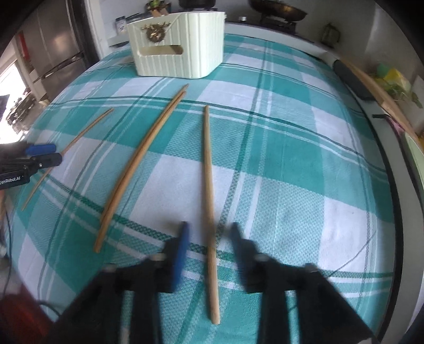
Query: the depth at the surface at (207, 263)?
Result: It's about 11.7 centimeters away.
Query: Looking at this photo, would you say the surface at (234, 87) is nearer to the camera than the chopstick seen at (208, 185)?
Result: No
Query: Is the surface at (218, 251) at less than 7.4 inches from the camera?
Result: Yes
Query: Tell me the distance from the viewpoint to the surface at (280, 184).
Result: I'd say 14.7 centimeters.
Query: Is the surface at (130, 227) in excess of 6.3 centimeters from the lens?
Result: Yes
